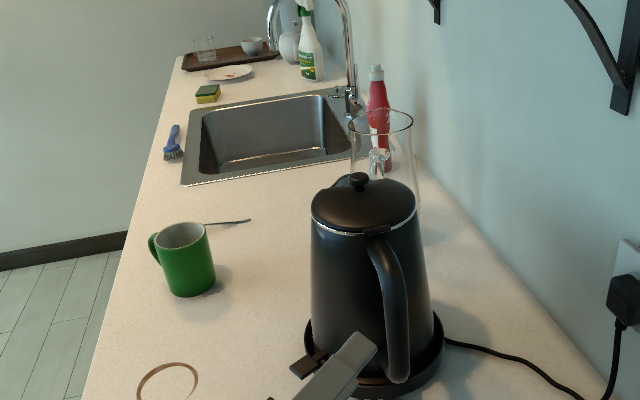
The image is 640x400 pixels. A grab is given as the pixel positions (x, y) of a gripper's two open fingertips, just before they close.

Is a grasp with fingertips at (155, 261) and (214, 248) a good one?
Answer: Yes

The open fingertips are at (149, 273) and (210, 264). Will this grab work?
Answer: No

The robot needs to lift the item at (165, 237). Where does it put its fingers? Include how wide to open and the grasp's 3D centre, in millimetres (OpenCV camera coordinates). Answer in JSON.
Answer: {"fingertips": [[155, 259], [212, 242]], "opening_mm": 90, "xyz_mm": [-211, 79, 821]}

